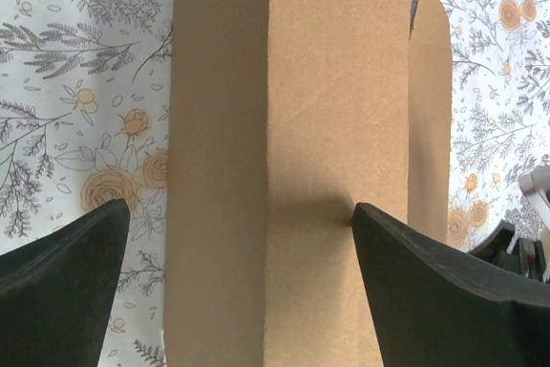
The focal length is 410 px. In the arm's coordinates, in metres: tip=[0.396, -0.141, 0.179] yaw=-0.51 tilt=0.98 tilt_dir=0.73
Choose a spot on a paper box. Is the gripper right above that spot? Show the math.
Paper box: at (295, 50)
Spot straight below the gripper: (242, 208)
Error right in the picture ≈ 0.012 m
Error up in the picture ≈ 0.055 m
Picture right, in the arm's axes = (cos(yaw), sin(yaw)) = (cos(-0.51), sin(-0.51)) = (0.873, -0.488)
Picture up, in the arm's axes = (-sin(yaw), cos(yaw)) = (0.488, 0.873)
Move = error right * picture right + error up * picture up = 0.012 * (0.873, -0.488) + 0.055 * (0.488, 0.873) = (0.037, 0.042) m
Target = tip + move = (0.396, -0.141) + (0.037, 0.042) = (0.433, -0.099) m
Distance to move = sqrt(0.037^2 + 0.042^2) = 0.056 m
Lined up (within 0.02 m)? 0.056 >= 0.02, so no
